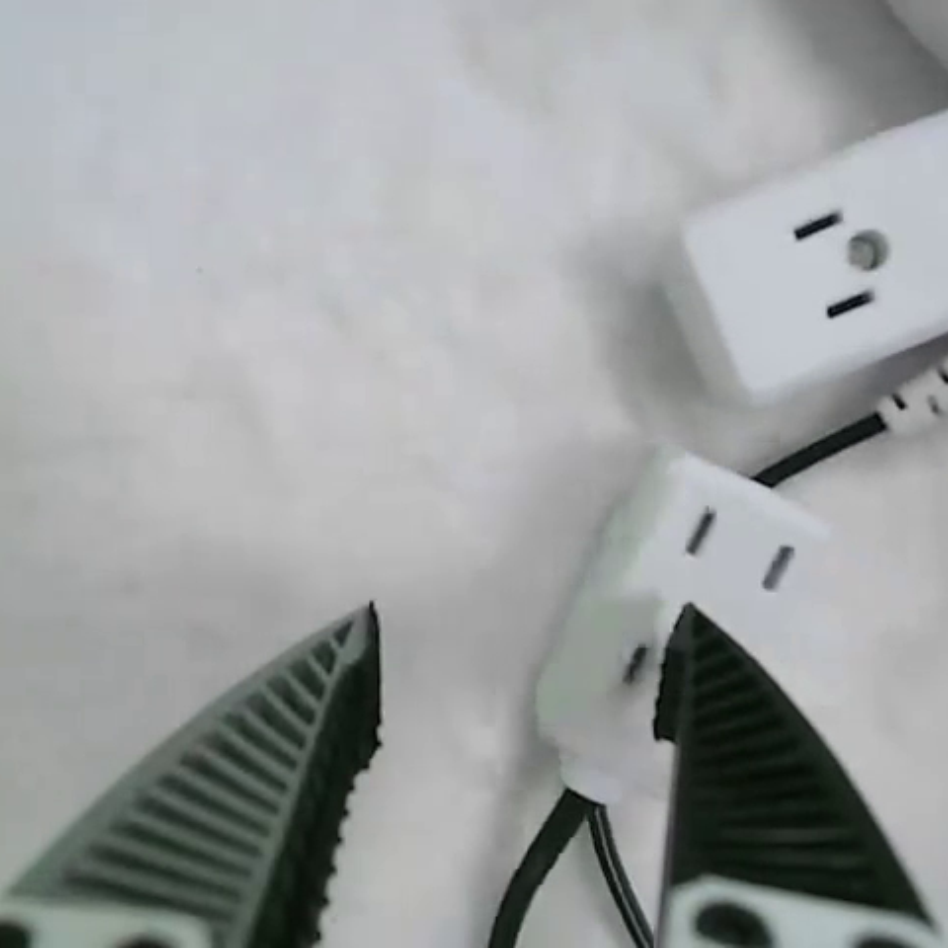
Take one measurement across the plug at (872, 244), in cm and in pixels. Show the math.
Physical size ≈ 2.9 cm
Edge pixels: (835, 158), (916, 345)
Apparent size = sqrt((916 - 835)^2 + (345 - 158)^2) = 204 px
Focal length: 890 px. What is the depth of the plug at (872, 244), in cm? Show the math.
Distance = focal length * physical size / apparent size = 890 * 2.9 / 204 = 12.7 cm
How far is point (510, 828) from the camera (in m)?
0.159
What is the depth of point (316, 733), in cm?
10.1
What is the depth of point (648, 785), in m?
0.150
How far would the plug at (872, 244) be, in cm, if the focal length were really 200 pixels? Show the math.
Distance = focal length * physical size / apparent size = 200 * 2.9 / 204 = 2.8 cm
